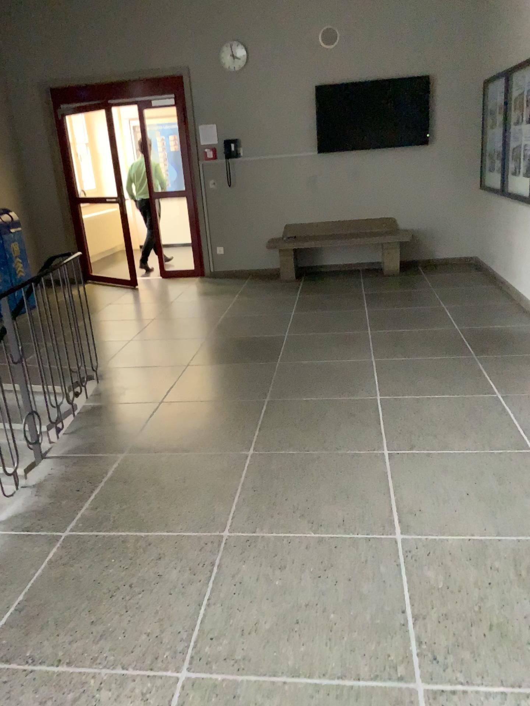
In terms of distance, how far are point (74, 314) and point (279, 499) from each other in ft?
6.65

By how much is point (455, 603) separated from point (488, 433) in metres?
1.30

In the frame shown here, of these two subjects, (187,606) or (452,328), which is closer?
(187,606)

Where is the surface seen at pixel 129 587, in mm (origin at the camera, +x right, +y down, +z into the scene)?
(-485, 877, 2121)

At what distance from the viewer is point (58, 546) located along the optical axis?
7.82 ft

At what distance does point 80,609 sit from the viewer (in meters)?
2.03

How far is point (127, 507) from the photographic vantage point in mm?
2615

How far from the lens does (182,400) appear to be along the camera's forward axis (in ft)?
12.3

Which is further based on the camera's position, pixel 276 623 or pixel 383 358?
pixel 383 358

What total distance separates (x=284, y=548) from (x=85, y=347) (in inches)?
84.0

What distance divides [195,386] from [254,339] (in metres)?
0.99

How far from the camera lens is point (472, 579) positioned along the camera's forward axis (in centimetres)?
202

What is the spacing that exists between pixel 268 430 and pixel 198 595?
1289mm

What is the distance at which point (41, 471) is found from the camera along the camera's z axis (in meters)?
2.99

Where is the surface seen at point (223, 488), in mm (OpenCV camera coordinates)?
(-186, 663, 2717)

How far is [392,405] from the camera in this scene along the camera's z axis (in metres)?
3.43

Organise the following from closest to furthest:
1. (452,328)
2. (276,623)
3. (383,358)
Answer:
(276,623) → (383,358) → (452,328)

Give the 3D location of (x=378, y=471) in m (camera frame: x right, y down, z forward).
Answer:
(0.53, 0.59, 2.74)

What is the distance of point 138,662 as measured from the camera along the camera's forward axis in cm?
180

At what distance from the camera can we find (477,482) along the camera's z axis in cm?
260

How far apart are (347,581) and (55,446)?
1925 mm

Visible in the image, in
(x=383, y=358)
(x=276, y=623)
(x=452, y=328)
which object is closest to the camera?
(x=276, y=623)
